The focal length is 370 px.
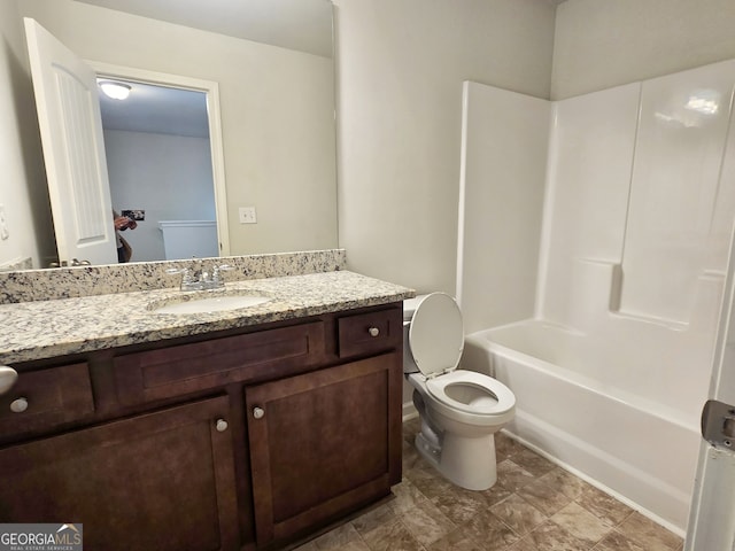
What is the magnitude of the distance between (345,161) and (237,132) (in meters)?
0.51

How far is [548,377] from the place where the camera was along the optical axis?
1.84m

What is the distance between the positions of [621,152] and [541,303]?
3.47 ft

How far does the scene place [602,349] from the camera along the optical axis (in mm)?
2299

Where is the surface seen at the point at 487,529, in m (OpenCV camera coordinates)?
(0.47, 0.99, 1.45)

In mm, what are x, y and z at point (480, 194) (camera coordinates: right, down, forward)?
(670, -480, 2217)

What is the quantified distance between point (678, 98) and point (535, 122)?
0.70 metres

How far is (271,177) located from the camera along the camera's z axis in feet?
5.56

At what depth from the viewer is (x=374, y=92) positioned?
1.83 meters

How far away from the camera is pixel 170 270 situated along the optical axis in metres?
1.47

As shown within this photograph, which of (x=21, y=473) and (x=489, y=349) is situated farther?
(x=489, y=349)

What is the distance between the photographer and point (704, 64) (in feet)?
5.99

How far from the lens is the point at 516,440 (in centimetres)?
201

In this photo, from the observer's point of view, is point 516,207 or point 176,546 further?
point 516,207

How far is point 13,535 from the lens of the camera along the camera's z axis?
91cm

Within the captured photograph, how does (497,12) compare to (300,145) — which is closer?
(300,145)

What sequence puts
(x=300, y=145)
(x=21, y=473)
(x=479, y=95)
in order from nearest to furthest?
(x=21, y=473) < (x=300, y=145) < (x=479, y=95)

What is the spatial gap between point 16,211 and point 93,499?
3.10ft

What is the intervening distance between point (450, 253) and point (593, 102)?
4.08ft

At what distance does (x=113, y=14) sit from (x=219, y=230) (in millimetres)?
828

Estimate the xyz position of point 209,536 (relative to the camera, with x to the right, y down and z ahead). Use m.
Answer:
(-0.49, 0.80, 1.15)

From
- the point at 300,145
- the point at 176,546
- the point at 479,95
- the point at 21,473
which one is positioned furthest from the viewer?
the point at 479,95

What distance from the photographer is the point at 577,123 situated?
2.34 metres
